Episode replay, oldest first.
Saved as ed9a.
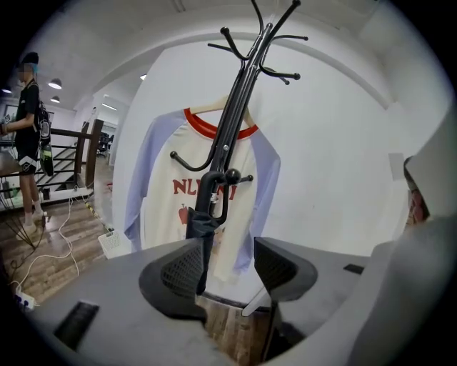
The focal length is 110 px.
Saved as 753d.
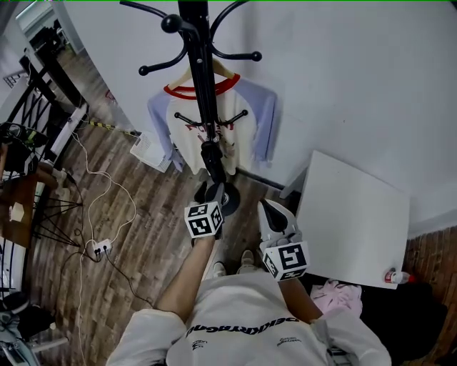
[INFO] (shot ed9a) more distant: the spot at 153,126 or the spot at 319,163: The spot at 319,163
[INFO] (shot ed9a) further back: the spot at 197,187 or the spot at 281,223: The spot at 281,223
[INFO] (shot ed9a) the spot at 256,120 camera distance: 520 mm
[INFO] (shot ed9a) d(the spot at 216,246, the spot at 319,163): 663 mm
